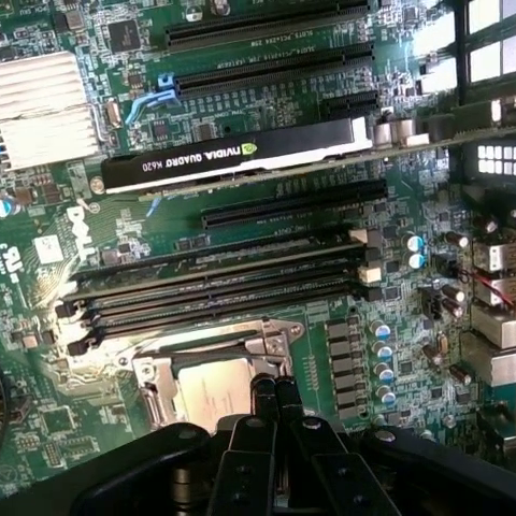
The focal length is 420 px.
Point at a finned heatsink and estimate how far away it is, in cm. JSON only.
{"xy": [36, 94], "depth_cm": 18.3}
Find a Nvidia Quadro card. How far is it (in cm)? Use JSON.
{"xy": [230, 153], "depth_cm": 13.5}
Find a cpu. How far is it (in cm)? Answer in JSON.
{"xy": [217, 389], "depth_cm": 22.8}
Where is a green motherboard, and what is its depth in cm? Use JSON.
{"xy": [258, 191], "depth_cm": 20.8}
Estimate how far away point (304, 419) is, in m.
0.112
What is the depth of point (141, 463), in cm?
8.6
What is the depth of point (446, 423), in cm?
25.0
